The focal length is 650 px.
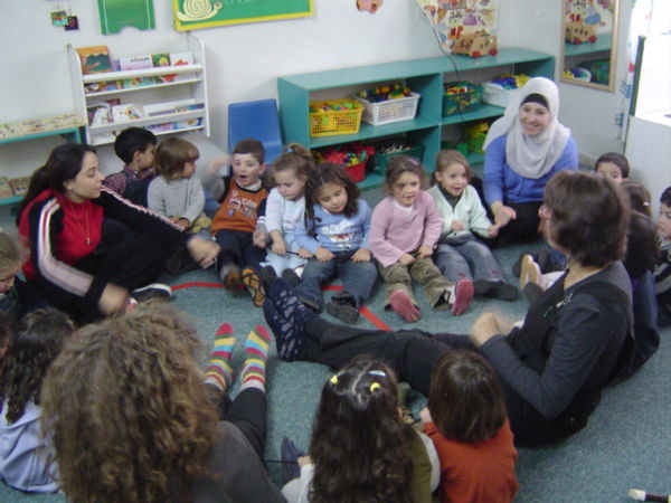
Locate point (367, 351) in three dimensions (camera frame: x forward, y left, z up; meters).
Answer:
(2.19, -0.11, -0.34)

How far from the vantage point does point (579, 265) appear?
170 centimetres

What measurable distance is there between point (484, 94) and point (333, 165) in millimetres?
2133

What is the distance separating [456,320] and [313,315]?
2.13ft

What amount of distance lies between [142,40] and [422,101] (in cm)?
183

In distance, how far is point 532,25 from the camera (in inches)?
178

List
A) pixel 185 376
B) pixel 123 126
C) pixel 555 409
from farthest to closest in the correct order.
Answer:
1. pixel 123 126
2. pixel 555 409
3. pixel 185 376

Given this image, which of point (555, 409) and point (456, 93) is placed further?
point (456, 93)

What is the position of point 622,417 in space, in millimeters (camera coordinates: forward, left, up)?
(2146, -944, -546)

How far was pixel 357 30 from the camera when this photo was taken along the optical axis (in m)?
4.14

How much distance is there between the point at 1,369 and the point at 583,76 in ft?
12.7

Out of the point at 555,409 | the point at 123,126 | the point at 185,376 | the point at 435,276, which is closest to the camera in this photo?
the point at 185,376

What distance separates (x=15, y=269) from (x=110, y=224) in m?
0.78

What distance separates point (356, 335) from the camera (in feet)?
7.42

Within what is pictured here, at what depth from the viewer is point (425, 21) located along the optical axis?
4348mm

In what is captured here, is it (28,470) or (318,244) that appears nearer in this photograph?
(28,470)

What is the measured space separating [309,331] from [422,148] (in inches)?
92.4

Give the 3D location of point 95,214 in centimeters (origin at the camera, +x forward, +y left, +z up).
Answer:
(276, 101, 16)

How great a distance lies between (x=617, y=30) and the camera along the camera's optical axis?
13.0 feet

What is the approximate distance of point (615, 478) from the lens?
191 cm

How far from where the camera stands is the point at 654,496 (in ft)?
5.86

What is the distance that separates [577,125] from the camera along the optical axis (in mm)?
4422

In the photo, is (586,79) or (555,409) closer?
(555,409)
